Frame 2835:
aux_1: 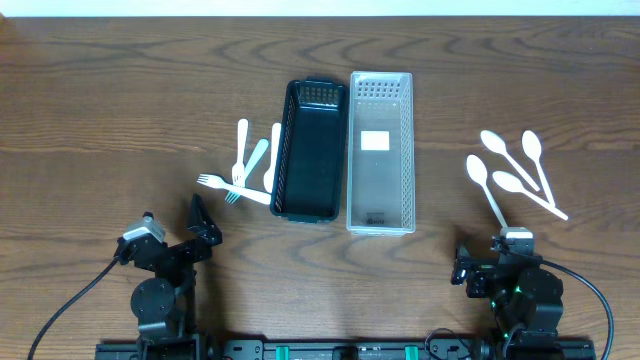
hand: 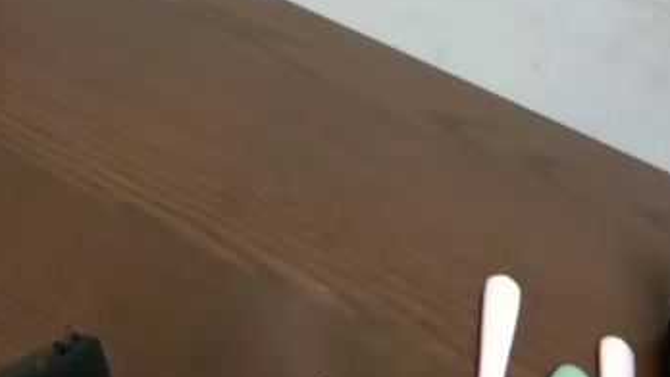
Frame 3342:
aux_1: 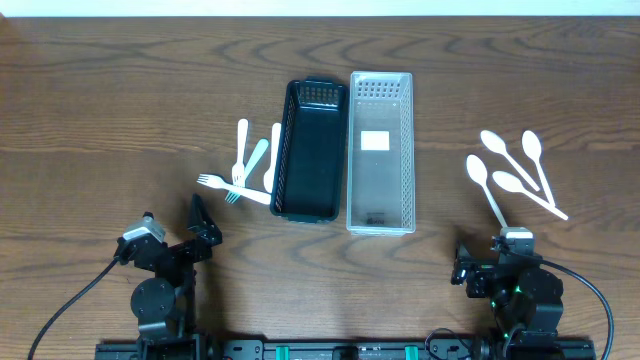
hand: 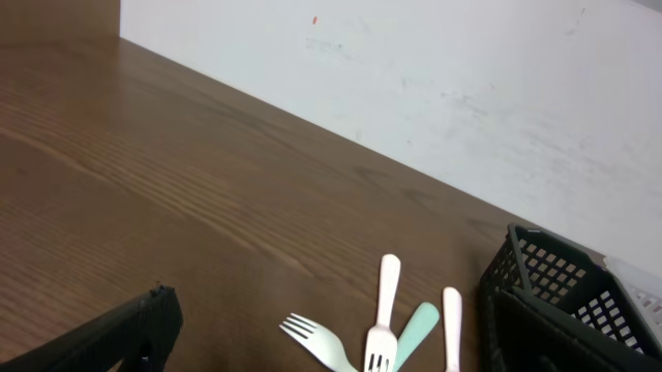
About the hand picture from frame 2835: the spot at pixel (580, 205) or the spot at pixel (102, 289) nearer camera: the spot at pixel (102, 289)
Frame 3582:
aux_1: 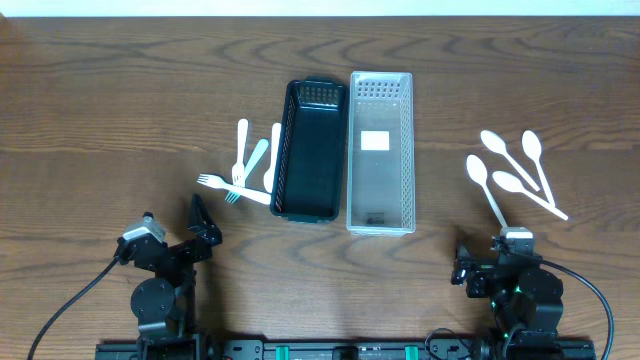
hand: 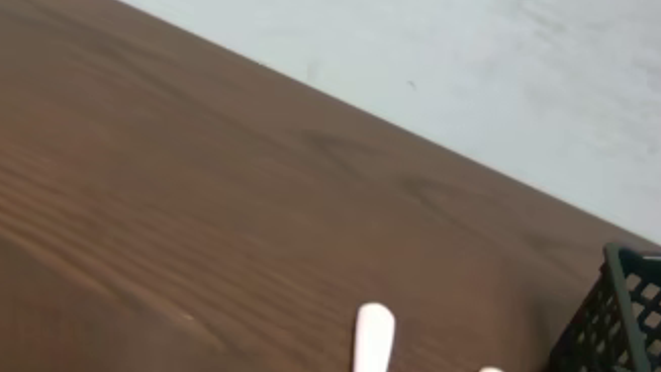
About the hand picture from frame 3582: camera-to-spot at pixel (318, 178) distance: 50 centimetres
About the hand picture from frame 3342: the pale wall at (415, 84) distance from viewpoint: 54 centimetres
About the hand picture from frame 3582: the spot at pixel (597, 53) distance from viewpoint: 56 centimetres
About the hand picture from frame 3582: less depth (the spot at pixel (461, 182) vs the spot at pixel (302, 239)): the spot at pixel (302, 239)
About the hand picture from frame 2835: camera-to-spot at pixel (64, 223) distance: 33 centimetres
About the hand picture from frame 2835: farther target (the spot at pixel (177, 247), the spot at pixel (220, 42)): the spot at pixel (220, 42)
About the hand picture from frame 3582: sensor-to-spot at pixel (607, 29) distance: 55 centimetres
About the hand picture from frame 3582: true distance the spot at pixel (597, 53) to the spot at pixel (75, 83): 42 centimetres
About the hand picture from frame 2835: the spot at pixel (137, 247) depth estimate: 33 centimetres
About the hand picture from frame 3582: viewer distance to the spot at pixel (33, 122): 41 centimetres
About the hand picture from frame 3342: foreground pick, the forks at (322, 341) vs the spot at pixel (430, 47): the forks at (322, 341)
